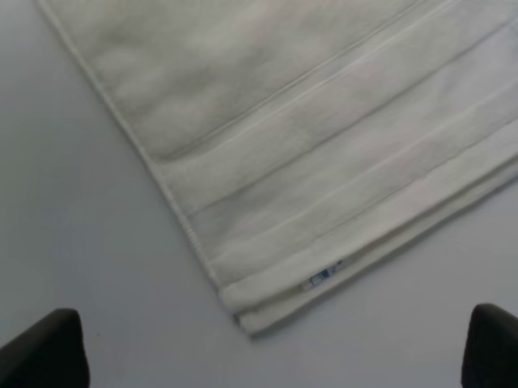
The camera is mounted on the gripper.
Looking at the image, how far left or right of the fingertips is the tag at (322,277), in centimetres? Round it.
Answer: right by 4
